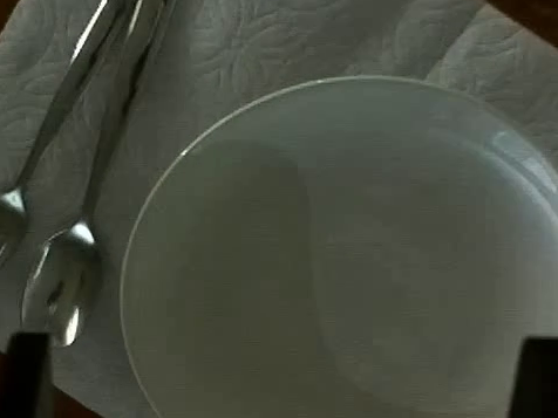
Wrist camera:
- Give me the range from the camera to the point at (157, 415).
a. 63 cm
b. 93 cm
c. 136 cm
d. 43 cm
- d. 43 cm
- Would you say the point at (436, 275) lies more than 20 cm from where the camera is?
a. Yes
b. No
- a. Yes
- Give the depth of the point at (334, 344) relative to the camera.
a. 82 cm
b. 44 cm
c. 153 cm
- b. 44 cm
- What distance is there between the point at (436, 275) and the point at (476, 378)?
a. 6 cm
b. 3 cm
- a. 6 cm
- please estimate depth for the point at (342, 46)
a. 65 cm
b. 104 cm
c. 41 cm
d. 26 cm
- c. 41 cm
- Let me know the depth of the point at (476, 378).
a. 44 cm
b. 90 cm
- a. 44 cm
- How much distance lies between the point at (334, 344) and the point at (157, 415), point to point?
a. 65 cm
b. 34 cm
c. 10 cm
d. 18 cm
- c. 10 cm
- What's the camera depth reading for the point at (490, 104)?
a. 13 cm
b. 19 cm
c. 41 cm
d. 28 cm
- c. 41 cm
